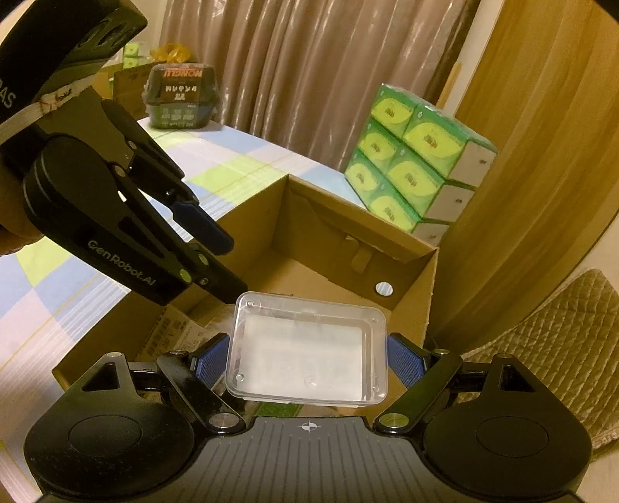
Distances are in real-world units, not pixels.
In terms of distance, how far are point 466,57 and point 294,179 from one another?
0.775 m

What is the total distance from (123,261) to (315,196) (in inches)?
10.53

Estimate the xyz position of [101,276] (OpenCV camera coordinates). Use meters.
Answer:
(-0.269, 0.010, 0.307)

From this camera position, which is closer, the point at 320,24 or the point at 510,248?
the point at 510,248

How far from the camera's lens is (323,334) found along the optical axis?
0.139 metres

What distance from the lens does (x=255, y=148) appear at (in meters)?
0.636

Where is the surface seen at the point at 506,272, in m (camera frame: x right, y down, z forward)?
(0.493, 0.010, 0.603)

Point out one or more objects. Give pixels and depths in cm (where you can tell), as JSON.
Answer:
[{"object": "dark food tub", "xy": [180, 97], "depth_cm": 55.3}, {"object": "clear plastic case", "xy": [309, 348]}]

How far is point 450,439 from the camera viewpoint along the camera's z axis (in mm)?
46

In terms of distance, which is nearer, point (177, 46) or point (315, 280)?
point (315, 280)

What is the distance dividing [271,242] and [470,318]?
629 millimetres

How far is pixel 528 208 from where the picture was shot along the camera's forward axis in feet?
1.626

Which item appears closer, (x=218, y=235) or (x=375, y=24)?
(x=218, y=235)

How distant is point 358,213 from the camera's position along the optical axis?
0.321 m

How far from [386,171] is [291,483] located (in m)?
0.524

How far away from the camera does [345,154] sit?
141.9 cm

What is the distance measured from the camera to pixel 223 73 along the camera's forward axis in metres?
1.336

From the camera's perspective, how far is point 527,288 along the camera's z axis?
60.0 cm
